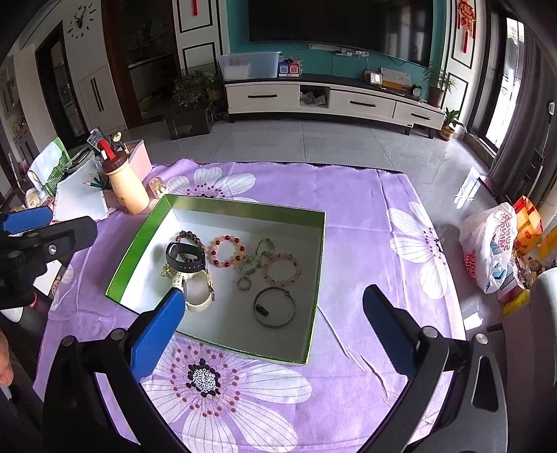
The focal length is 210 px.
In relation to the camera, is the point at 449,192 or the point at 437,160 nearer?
the point at 449,192

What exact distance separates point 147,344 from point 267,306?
23.2 centimetres

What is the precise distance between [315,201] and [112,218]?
1.561 ft

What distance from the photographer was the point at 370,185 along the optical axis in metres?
0.45

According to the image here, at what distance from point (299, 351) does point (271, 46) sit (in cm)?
207.5

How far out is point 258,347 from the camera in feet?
0.81

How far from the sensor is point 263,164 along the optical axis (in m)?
0.51

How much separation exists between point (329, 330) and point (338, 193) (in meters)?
0.28

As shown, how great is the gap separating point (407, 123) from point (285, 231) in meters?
1.94

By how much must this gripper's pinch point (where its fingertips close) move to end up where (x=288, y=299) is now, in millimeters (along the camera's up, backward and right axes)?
(-66, -161, 17)

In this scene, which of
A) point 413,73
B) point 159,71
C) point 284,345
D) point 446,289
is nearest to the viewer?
point 284,345

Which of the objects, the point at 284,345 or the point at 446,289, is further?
the point at 446,289

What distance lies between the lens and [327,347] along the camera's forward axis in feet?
0.81

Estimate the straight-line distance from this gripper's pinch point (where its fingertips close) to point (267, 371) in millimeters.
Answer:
179

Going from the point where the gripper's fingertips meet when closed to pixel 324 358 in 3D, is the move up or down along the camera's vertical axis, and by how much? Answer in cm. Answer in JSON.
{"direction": "down", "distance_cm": 13.5}

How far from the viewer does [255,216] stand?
336 millimetres

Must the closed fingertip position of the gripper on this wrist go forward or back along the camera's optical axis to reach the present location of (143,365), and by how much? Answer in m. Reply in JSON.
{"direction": "back", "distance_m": 0.069}

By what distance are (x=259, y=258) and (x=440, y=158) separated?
78.34 inches

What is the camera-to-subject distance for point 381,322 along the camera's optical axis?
8.5cm

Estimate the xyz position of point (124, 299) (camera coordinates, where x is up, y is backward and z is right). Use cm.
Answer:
(-11.1, -25.5, -23.1)

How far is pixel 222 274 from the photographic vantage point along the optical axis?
12.64 inches

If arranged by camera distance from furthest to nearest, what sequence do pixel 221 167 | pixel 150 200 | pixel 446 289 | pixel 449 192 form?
pixel 449 192
pixel 221 167
pixel 150 200
pixel 446 289

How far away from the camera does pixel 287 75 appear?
56.23 inches

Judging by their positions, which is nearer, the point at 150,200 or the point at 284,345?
the point at 284,345

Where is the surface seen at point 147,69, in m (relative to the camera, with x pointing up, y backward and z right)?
(2.261, -2.026, -1.837)

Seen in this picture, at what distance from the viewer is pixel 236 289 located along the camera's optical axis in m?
0.30

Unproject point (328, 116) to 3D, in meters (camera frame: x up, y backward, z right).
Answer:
(0.957, -1.655, 0.468)
